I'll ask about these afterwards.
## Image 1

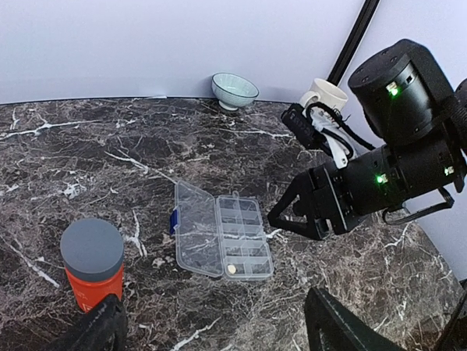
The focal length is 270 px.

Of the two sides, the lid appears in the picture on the left.
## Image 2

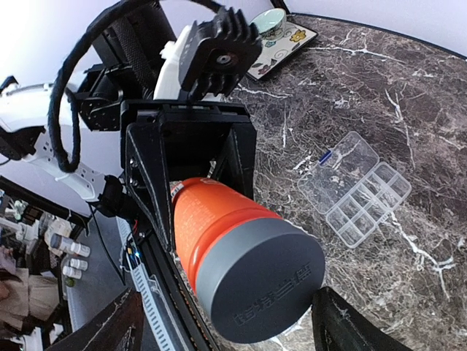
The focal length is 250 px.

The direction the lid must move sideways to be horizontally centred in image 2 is left.
